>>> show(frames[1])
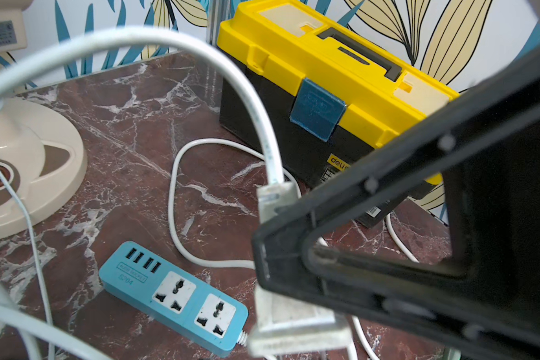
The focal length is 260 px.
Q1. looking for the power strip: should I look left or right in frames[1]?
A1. left

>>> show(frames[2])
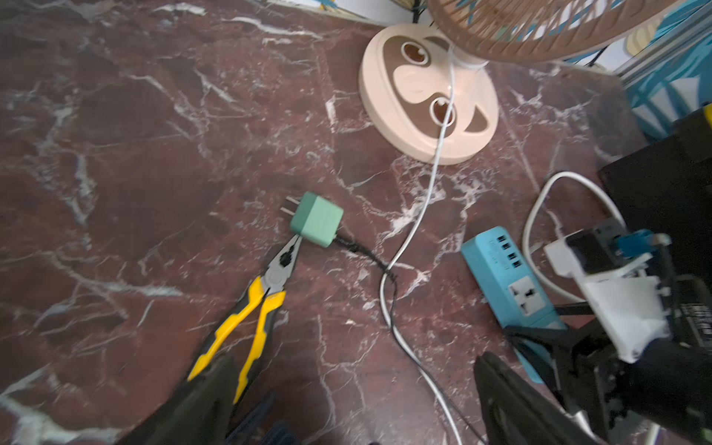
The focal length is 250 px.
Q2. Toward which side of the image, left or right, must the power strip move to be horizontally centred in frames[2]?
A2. left

